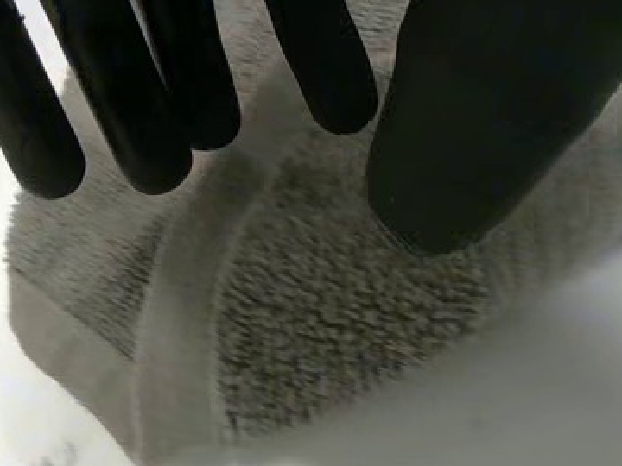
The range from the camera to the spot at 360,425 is 15.0 centimetres.
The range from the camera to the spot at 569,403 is 13.2 centimetres.
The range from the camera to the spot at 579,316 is 13.9 centimetres.
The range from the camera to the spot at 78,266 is 20.2 centimetres.
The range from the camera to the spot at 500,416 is 13.7 centimetres.
